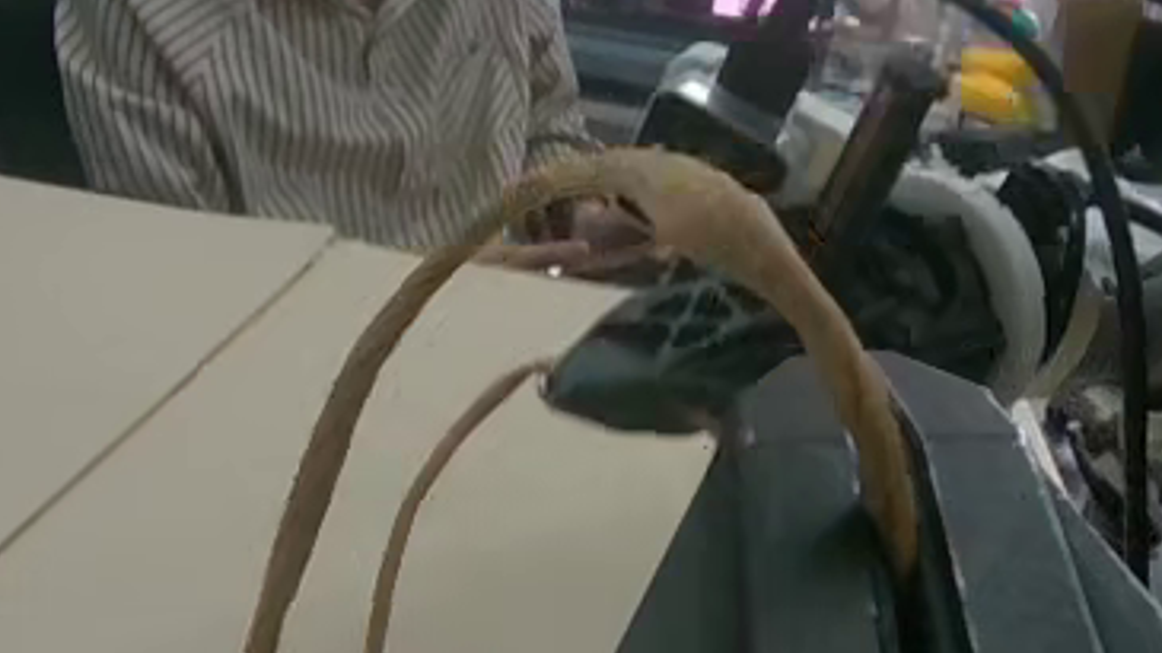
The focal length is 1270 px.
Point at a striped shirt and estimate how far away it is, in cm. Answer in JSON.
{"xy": [230, 81], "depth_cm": 97.9}
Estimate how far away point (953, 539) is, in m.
0.067
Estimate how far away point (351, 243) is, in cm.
83.4
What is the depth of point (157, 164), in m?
0.978
